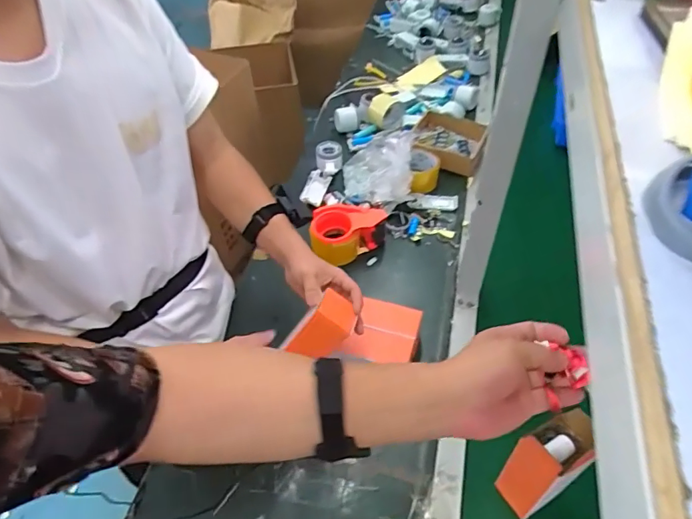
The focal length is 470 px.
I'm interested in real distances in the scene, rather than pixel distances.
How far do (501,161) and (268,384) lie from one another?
18.41 inches

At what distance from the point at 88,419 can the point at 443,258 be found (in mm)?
737

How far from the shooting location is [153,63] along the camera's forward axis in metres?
0.596

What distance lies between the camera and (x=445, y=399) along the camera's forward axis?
0.383 metres

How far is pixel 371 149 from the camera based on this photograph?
42.37 inches

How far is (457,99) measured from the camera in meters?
1.215

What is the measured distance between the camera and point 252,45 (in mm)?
2067

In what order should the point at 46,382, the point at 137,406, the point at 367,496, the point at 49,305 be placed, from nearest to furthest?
the point at 46,382 → the point at 137,406 → the point at 49,305 → the point at 367,496

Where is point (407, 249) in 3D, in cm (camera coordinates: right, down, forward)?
(12.7, -2.0, 95.7)

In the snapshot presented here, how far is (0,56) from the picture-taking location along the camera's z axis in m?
0.438

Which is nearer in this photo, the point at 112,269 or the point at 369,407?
the point at 369,407

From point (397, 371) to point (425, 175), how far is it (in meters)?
0.701

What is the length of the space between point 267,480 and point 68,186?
1.507ft

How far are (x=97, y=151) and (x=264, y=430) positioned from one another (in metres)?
0.372

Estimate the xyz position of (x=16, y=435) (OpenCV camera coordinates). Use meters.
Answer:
(-0.177, 0.095, 0.256)

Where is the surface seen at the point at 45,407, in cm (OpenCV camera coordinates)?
(-17.1, 8.5, 27.2)

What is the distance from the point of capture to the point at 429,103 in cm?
124.6

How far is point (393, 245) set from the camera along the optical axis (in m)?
0.961

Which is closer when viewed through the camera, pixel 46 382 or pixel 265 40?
pixel 46 382

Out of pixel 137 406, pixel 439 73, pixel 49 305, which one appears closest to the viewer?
pixel 137 406

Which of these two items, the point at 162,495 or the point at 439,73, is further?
the point at 439,73

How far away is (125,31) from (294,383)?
466mm

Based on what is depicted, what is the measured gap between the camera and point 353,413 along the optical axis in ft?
1.258
